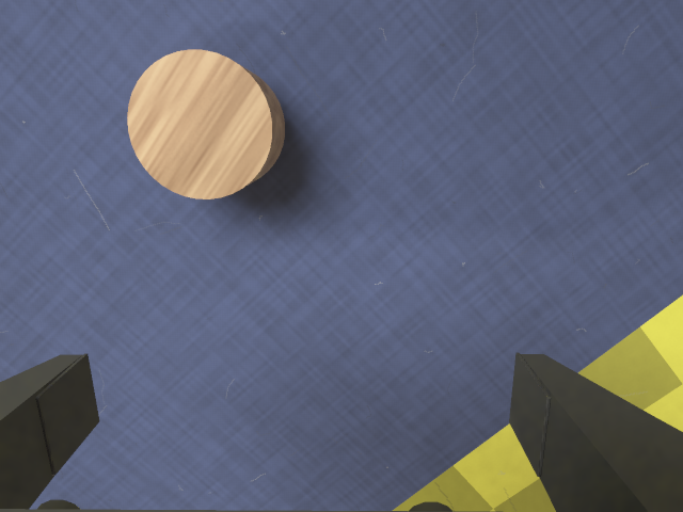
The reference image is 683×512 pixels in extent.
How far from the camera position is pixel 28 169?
148mm

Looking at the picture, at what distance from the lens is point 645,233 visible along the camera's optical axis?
0.15m

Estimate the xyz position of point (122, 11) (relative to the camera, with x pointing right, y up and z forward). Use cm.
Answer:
(-6.3, 7.0, 13.6)

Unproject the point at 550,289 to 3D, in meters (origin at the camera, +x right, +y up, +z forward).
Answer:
(0.069, -0.011, 0.158)

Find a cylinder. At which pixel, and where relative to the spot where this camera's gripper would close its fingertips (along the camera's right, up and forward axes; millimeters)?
[204,124], offset (-26, 58, 25)

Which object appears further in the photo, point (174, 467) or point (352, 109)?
point (174, 467)

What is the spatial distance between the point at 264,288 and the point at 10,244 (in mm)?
83

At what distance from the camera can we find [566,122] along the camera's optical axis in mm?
144

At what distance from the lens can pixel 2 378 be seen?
167 millimetres

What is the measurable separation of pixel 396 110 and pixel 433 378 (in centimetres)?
9.1

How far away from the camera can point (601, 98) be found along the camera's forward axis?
0.467 ft

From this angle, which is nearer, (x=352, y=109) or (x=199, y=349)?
(x=352, y=109)

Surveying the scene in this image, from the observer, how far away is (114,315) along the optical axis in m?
0.16

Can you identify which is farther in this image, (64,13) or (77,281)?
(77,281)

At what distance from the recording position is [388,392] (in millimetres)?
168

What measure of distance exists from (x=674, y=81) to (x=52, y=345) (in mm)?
215

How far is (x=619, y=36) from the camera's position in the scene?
13.8cm

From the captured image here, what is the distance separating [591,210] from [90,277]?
16.3cm
